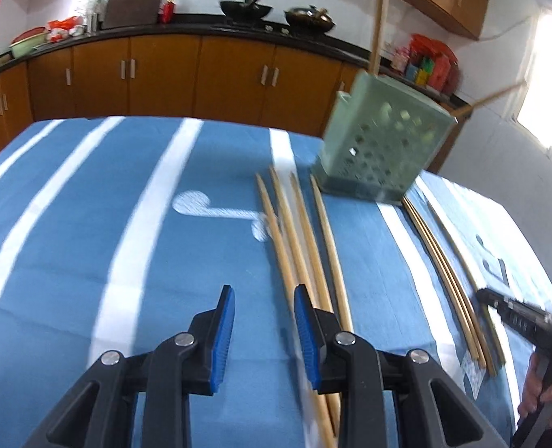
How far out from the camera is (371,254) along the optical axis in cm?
23.2

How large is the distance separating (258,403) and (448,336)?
18.7cm

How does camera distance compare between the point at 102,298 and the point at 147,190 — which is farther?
the point at 147,190

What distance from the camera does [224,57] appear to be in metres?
1.056

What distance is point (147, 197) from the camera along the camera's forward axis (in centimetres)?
21.3

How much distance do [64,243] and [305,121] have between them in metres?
1.447

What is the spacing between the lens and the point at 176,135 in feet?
1.004

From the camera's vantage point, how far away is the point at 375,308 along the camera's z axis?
7.39 inches

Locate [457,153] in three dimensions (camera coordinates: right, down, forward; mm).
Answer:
(1486, -587, 1572)

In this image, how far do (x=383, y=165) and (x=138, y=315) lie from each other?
0.281m

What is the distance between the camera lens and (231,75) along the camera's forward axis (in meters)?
1.138

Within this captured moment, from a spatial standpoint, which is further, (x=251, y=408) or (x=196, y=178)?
(x=196, y=178)

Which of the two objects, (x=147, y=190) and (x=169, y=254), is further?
(x=147, y=190)

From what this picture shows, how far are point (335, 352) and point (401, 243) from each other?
0.224 metres

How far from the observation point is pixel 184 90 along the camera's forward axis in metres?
1.145

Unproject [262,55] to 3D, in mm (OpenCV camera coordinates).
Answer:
(-59, -879, 1082)

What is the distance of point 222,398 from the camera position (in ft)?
0.379

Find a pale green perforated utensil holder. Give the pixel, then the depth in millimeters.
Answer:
[381, 146], 245 millimeters
